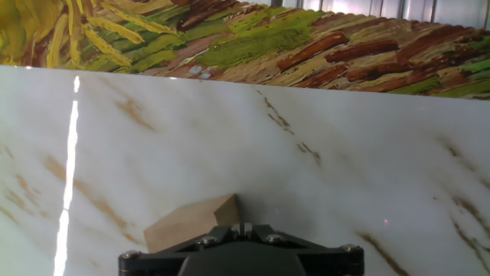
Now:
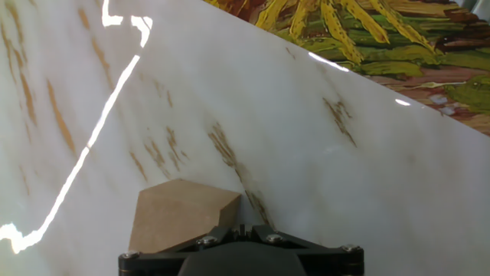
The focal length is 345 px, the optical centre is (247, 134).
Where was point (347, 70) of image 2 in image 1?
[124, 74]
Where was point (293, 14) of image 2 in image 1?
[69, 47]
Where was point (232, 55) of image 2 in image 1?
[39, 97]
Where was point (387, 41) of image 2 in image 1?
[142, 40]
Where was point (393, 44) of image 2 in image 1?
[148, 41]
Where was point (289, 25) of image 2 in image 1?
[70, 57]
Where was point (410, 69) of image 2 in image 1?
[167, 55]
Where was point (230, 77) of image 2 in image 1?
[44, 116]
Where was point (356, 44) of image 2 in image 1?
[122, 52]
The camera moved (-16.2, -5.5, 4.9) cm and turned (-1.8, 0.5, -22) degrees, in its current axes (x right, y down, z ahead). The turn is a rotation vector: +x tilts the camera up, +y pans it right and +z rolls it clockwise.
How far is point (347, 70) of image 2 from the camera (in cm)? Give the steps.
Same point in image 1: (124, 74)
Lens distortion: small
Corrected for the turn = (124, 74) rotated by (1.8, -0.5, 22) degrees = (154, 20)
Disparity in x = 154 - 347 = -193 px
Pixels from centre = 154 - 247 = -93 px
Depth = (focal length * move right - pixels from centre * move ahead) / disparity = (345 * (-16.2) - (-93) * 4.9) / (-193) = (-5589 - (-455.7)) / (-193) = -5133.3 / (-193) = 26.6 cm
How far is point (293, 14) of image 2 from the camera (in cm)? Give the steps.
Same point in image 1: (69, 47)
Lens distortion: small
Corrected for the turn = (69, 47) rotated by (1.8, -0.5, 22) degrees = (112, -27)
Disparity in x = 112 - 293 = -181 px
Pixels from centre = 112 - 247 = -135 px
Depth = (focal length * move right - pixels from centre * move ahead) / disparity = (345 * (-16.2) - (-135) * 4.9) / (-181) = (-5589 - (-661.5)) / (-181) = -4927.5 / (-181) = 27.2 cm
